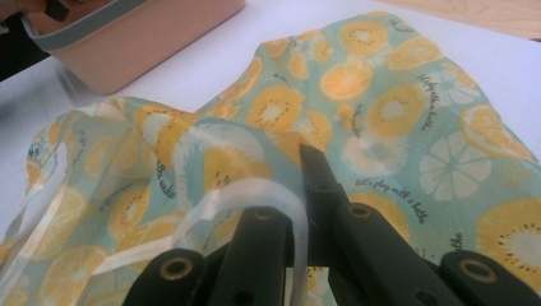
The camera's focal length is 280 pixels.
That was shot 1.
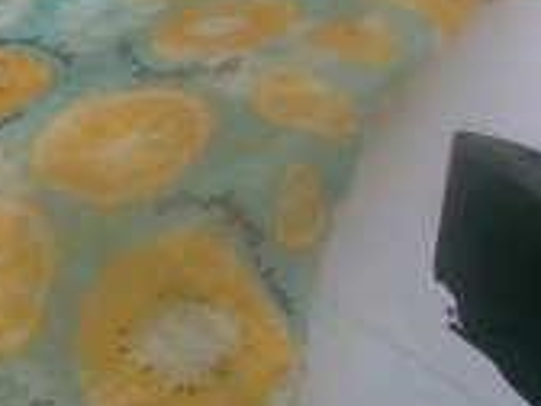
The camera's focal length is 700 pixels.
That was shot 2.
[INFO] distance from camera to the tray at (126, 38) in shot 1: 31.8 centimetres.
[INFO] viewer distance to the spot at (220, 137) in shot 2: 19.1 centimetres.
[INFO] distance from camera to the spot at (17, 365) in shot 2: 14.2 centimetres.
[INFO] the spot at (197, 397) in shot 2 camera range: 15.5 centimetres.
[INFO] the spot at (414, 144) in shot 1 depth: 19.1 centimetres.
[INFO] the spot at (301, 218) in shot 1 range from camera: 7.9 centimetres.
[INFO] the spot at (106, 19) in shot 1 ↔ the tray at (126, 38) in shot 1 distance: 2.8 centimetres.
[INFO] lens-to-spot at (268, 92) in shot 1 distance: 26.0 centimetres.
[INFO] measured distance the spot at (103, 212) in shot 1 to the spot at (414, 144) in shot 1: 24.5 centimetres.
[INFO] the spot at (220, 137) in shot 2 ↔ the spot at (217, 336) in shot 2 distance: 5.7 centimetres.
